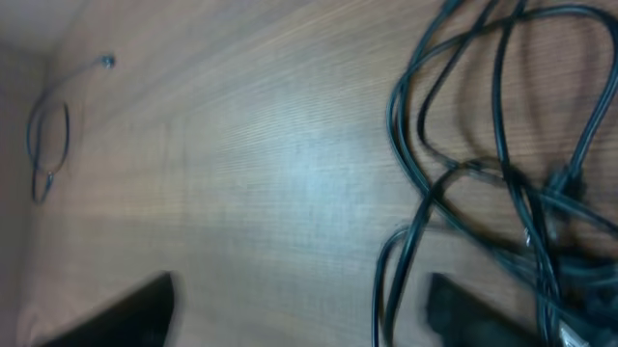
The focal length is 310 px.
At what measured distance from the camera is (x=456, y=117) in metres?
0.148

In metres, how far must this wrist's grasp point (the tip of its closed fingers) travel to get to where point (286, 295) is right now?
0.119

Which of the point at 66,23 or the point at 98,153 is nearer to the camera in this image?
the point at 98,153

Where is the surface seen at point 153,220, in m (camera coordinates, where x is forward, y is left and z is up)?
(0.327, 0.160, -0.050)

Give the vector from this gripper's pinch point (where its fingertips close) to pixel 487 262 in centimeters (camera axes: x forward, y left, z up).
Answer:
(4.0, -7.9, -0.4)

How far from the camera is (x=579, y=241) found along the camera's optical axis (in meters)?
0.116

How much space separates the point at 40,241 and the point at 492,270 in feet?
2.567

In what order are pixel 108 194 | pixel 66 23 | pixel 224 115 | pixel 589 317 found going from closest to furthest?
pixel 589 317
pixel 224 115
pixel 108 194
pixel 66 23

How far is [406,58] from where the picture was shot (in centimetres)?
16.7

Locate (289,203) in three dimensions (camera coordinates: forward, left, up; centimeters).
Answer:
(21.0, 1.1, -2.1)

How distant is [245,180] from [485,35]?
175 mm

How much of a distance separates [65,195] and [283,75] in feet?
1.700

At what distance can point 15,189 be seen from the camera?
0.689 metres

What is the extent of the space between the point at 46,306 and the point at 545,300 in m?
0.721

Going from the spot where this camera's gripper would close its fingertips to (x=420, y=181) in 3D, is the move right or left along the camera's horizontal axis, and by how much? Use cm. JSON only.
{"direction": "right", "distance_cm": 5.7}

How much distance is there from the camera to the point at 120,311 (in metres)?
0.066

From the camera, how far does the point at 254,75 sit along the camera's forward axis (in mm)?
244

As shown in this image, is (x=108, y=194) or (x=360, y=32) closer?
(x=360, y=32)

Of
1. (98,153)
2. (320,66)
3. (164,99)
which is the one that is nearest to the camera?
(320,66)

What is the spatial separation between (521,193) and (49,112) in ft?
2.784

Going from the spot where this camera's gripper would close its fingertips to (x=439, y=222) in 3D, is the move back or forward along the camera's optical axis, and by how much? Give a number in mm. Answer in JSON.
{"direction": "forward", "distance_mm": 54}

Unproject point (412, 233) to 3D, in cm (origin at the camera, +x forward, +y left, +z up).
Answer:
(15.5, -5.3, -3.0)

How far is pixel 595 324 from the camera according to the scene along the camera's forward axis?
0.106 metres

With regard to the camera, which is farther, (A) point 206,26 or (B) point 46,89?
(B) point 46,89

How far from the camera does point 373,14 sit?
0.597ft

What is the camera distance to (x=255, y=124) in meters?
0.238

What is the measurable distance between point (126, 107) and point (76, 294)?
0.289 metres
